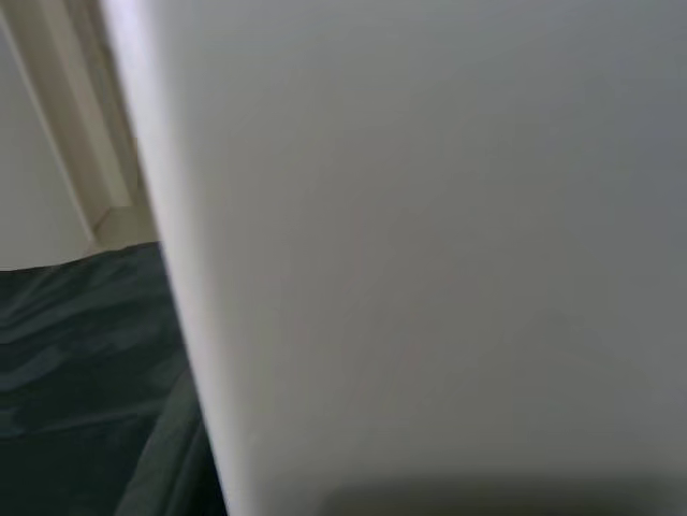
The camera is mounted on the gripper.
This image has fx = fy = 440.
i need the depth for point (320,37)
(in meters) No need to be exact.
0.05 m
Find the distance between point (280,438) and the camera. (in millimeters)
63 mm
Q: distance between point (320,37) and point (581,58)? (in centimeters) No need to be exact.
3 cm
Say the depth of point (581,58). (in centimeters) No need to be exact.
4 cm
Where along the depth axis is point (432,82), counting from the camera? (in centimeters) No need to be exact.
5 cm
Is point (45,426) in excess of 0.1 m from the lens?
yes
